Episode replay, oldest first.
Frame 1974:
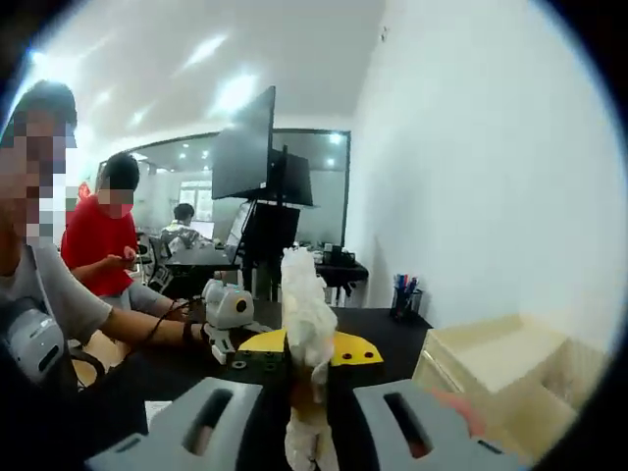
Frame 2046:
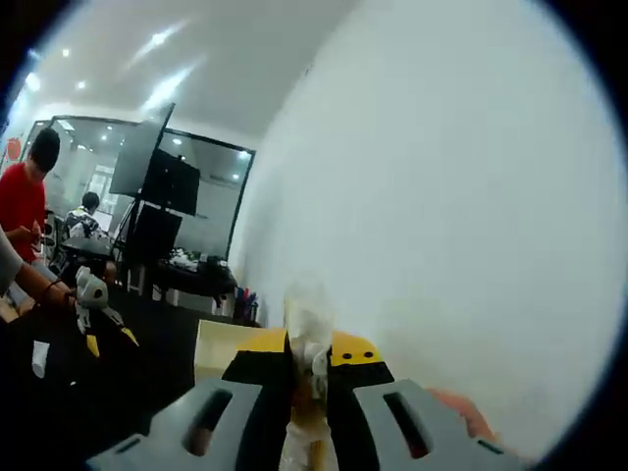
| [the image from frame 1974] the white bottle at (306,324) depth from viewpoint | 91 mm |
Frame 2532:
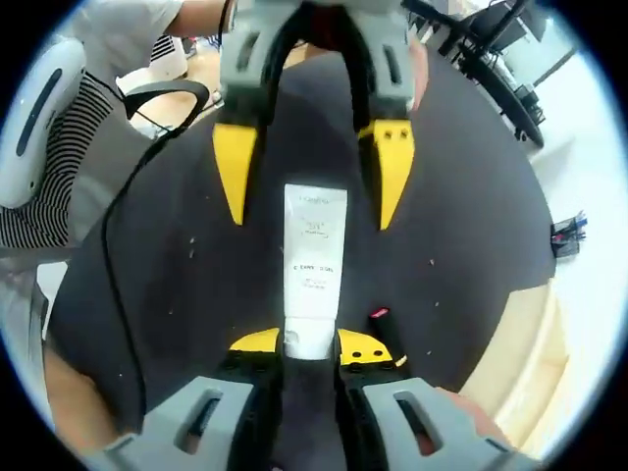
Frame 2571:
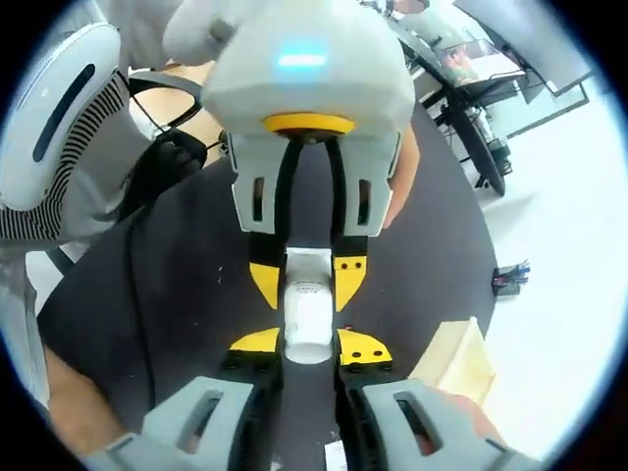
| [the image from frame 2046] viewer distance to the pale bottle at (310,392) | 77 mm |
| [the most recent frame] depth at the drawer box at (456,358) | 153 mm |
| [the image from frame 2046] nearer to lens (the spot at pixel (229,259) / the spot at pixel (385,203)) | The spot at pixel (385,203) |
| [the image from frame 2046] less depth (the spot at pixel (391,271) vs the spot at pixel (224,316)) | The spot at pixel (391,271) |
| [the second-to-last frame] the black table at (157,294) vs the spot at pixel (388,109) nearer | The spot at pixel (388,109) |
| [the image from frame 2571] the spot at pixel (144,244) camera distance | 146 mm |
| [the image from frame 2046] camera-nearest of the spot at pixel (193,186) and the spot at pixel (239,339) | The spot at pixel (239,339) |
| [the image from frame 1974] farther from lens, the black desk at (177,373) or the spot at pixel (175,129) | The spot at pixel (175,129) |
